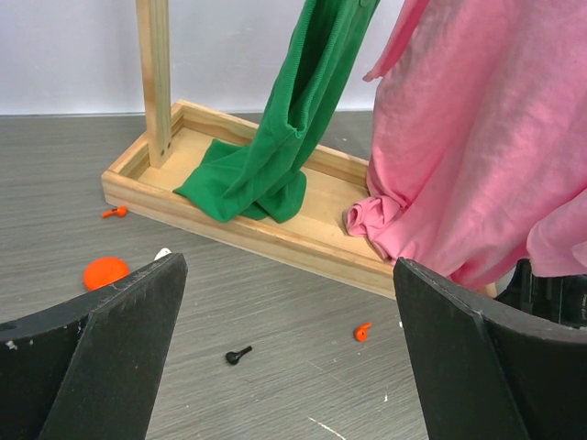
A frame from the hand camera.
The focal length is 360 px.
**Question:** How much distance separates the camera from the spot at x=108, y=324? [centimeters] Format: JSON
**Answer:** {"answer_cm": 8.8}

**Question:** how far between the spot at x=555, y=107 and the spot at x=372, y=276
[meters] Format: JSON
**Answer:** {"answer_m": 0.284}

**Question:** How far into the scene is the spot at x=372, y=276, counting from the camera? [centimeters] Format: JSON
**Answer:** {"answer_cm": 50.3}

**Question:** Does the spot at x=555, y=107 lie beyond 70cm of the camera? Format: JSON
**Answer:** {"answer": false}

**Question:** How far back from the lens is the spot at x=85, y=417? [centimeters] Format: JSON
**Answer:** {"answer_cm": 7.9}

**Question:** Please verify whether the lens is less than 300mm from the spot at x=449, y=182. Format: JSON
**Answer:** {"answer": false}

